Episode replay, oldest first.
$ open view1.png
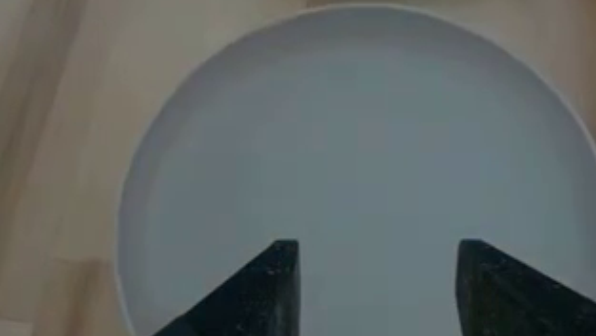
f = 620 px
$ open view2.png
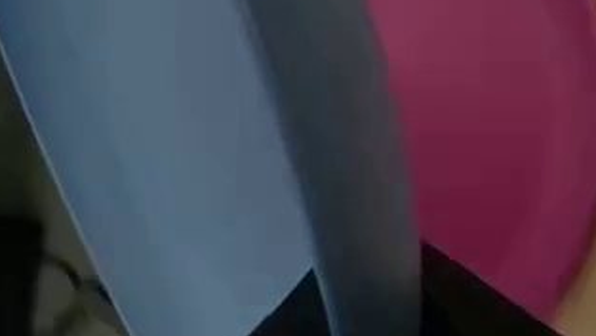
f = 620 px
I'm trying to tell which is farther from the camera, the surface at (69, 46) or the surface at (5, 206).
surface at (5, 206)
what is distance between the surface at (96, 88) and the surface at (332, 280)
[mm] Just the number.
122
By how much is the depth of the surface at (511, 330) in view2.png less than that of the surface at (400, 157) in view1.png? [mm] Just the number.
184
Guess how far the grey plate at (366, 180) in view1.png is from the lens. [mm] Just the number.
251
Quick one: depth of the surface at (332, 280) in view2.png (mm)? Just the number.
65
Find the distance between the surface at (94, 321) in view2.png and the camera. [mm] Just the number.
1915
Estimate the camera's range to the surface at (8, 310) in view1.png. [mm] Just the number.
244
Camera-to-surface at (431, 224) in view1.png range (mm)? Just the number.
240
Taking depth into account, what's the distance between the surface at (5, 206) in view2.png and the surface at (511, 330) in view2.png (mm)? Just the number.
2353
